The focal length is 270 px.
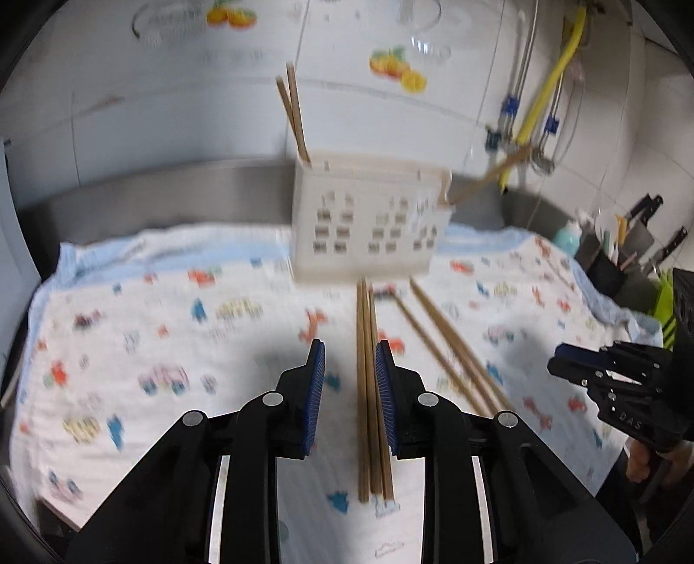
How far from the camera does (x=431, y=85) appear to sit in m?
0.32

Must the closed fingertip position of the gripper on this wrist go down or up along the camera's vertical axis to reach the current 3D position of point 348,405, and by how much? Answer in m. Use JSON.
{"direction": "down", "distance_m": 0.071}

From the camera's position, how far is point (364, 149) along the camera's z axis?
1.209ft

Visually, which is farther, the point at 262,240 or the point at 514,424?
the point at 262,240

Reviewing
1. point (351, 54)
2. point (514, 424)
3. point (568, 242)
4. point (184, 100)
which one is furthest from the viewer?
point (568, 242)

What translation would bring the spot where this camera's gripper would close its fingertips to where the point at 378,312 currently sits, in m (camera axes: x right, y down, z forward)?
(0.033, 0.001, 0.169)

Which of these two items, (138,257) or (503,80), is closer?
(138,257)

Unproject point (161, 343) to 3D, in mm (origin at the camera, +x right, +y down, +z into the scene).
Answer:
(-184, 62, 209)

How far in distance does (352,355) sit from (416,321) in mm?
90

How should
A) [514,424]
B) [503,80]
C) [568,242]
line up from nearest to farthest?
[514,424]
[503,80]
[568,242]

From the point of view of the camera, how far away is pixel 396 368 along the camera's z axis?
96 millimetres

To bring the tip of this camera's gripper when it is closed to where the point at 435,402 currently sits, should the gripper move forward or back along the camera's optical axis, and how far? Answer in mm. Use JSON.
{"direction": "back", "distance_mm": 56}

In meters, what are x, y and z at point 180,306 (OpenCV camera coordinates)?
(-0.185, 0.028, 0.248)

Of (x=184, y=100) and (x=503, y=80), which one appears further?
(x=503, y=80)

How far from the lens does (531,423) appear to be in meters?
0.20

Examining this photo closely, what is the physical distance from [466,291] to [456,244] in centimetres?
13.6

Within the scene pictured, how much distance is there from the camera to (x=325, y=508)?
137 millimetres

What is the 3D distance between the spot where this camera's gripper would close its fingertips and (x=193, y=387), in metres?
0.16

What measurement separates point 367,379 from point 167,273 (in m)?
0.27

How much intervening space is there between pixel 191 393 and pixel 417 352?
0.22 m

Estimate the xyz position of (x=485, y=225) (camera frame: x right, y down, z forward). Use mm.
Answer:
(308, -124, 543)

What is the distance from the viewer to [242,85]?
24.8 cm

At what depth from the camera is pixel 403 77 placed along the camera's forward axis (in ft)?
0.99

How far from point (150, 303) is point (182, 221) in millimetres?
127

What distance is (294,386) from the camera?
0.09m

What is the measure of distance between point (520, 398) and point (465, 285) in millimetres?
186

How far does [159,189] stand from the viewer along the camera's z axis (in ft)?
0.88
